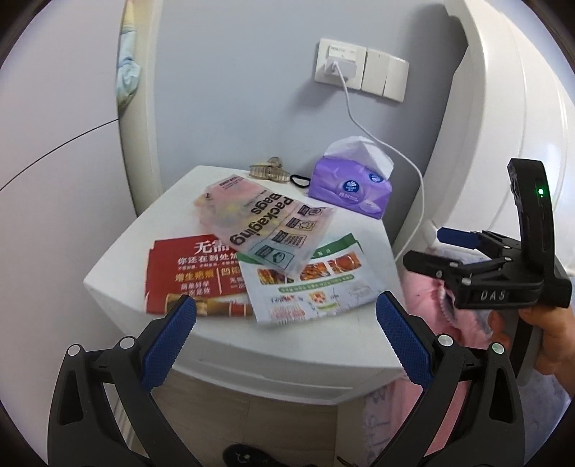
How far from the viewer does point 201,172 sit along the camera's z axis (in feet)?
1.367

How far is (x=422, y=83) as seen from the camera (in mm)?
289

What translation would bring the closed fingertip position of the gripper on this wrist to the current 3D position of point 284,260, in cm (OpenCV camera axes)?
(-0.2, -0.6, 11.7)

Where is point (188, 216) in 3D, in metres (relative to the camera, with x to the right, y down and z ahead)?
(-0.141, -0.027, 0.301)

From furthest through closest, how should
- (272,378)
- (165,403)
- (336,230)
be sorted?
(165,403), (336,230), (272,378)

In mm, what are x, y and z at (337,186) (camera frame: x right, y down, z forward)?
(82, -78, 348)

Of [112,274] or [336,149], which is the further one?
[336,149]

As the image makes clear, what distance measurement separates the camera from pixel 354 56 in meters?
0.283

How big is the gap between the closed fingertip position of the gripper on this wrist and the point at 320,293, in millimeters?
103

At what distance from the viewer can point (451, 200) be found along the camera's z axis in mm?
271

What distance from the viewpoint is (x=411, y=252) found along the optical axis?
6.53 inches

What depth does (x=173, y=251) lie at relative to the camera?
24.4cm

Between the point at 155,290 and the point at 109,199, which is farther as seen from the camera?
the point at 109,199

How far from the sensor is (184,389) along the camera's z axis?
20.06 inches

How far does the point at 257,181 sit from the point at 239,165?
7.8 cm

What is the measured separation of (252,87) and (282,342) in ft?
1.344

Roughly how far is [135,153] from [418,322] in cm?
56.3

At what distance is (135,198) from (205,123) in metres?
0.269

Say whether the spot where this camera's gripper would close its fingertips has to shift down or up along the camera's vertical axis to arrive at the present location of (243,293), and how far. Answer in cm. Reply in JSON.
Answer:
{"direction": "down", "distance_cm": 2.4}

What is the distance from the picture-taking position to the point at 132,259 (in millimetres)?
225

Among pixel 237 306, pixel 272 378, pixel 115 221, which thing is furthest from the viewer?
pixel 115 221

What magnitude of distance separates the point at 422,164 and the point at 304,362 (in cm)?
43.6

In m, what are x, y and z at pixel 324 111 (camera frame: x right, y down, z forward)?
(0.072, -0.229, 0.366)

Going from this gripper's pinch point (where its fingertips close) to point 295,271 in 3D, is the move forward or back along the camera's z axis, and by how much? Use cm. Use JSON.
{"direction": "forward", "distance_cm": 11.1}

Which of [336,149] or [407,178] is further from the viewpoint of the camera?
[407,178]

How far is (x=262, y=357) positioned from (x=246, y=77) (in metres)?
0.434

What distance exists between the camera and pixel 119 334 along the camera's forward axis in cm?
39.8
